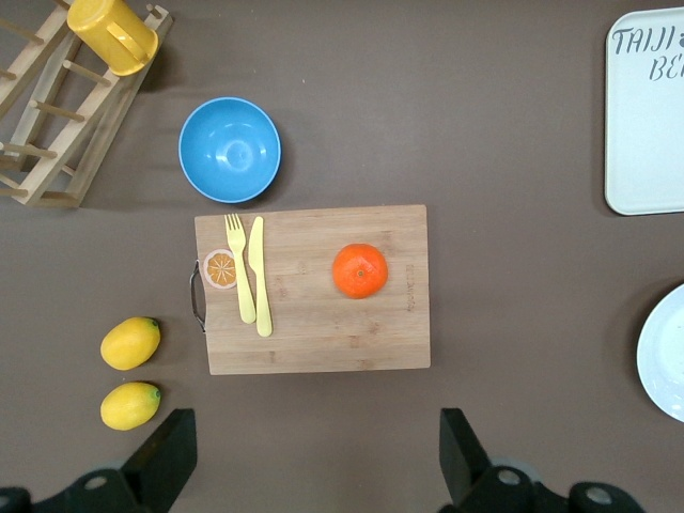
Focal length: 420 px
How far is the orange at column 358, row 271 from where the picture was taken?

0.532 m.

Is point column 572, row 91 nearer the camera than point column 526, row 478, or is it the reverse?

Point column 526, row 478.

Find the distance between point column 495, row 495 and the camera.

0.097 m.

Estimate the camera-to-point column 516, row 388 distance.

0.615 m.

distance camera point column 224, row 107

0.552 m.

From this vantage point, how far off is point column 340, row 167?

0.589 m.

